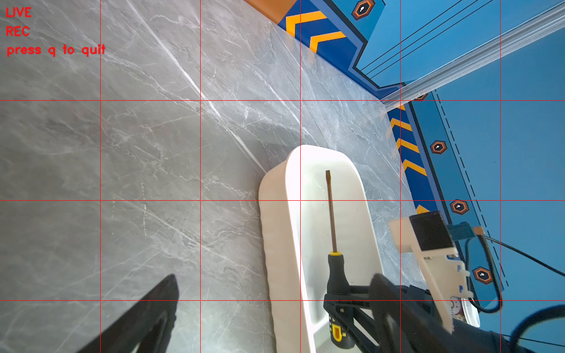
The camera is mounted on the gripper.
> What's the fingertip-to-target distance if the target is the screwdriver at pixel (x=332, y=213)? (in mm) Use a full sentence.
The screwdriver at pixel (x=332, y=213) lies roughly 195 mm from the fingertips.
